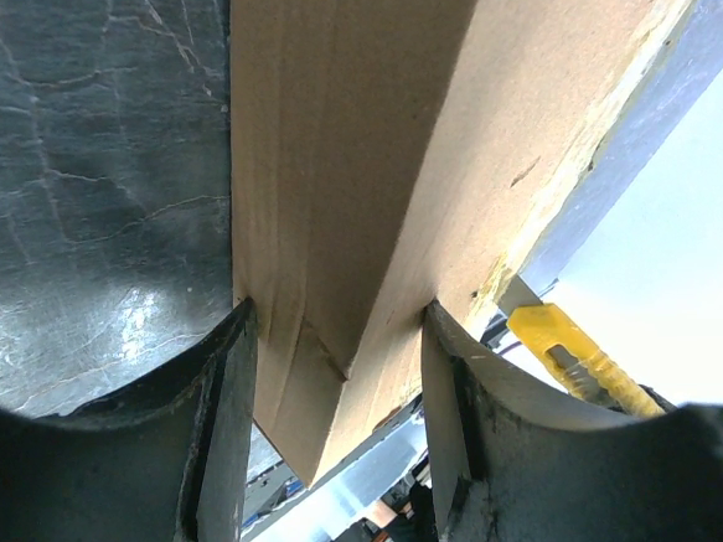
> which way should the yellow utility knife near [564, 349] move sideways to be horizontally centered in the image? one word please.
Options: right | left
left
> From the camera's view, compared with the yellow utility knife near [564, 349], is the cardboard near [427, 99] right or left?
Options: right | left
left
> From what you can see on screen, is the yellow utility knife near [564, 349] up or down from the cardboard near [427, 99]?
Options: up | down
down
